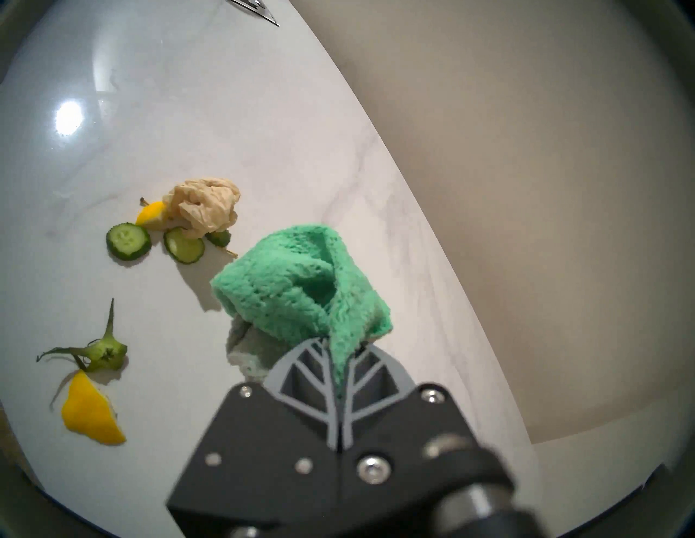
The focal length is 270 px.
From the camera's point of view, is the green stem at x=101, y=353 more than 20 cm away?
no
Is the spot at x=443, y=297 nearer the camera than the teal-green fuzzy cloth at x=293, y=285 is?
no
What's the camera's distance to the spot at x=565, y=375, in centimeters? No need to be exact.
That's 81 cm.
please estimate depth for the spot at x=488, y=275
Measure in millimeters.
I'd say 870 mm.
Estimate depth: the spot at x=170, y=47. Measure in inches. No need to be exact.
I'd say 10 in.
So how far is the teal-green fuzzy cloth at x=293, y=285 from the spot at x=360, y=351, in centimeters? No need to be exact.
Somewhere around 4 cm.
